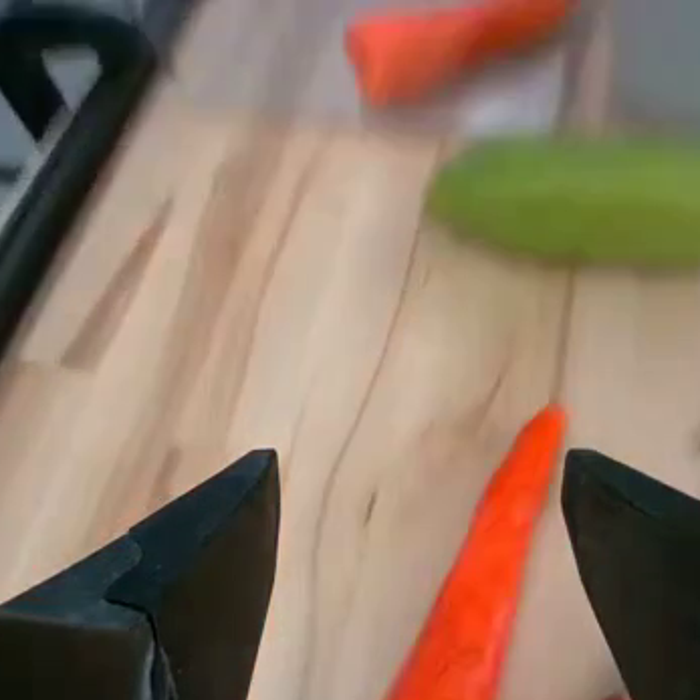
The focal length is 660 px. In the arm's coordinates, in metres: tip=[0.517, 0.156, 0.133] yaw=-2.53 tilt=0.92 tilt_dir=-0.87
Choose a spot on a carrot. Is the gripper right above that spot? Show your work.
Carrot: at (487, 575)
Where the gripper would land: (441, 614)
Offset right in the image ≈ 0.015 m
Offset up in the image ≈ 0.011 m
Image right, in the arm's axes = (cos(yaw), sin(yaw)) = (cos(-2.53), sin(-2.53)) = (-0.819, -0.574)
Image up, in the arm's axes = (-sin(yaw), cos(yaw)) = (0.574, -0.819)
Move = offset right * image right + offset up * image up = 0.015 * (-0.819, -0.574) + 0.011 * (0.574, -0.819) = (-0.006, -0.018) m
Target = tip + move = (0.517, 0.156) + (-0.006, -0.018) = (0.511, 0.138) m
Length of the move = sqrt((-0.006)^2 + (-0.018)^2) = 0.019 m
Lined up (within 0.02 m)? 0.019 < 0.02, so yes
